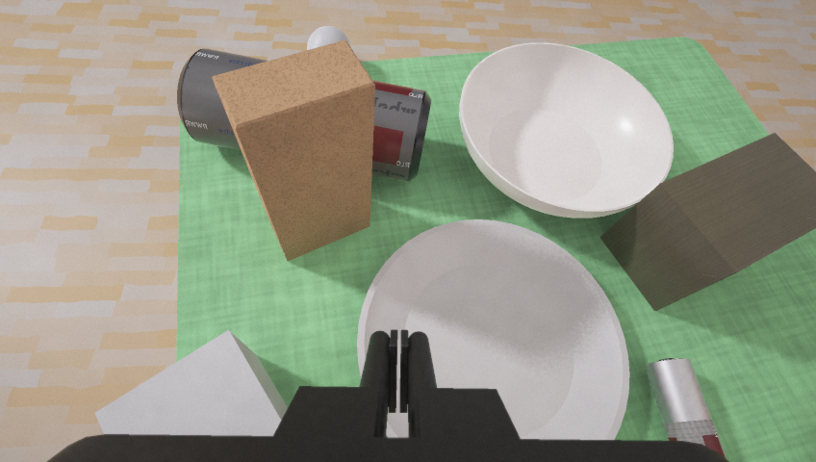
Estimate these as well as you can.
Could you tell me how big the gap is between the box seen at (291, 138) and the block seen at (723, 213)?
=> 14.1cm
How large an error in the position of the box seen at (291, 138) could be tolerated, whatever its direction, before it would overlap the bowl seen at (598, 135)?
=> 6.3cm
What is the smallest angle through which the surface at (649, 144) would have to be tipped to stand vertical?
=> 30°
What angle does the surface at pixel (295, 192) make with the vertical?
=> 0°
